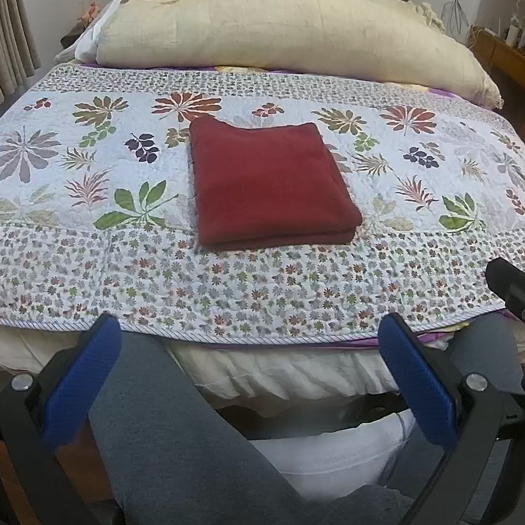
(1) In the actual world, the bed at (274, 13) is how far from the flat rectangle at (271, 181)? Answer in inches.
Solution: 26.2 inches.
(2) Find the true width of the flat rectangle. Answer in inches.
Solution: 9.5 inches.
(3) camera to the bed distance pls
Answer in inches.
Solution: 30.7 inches.
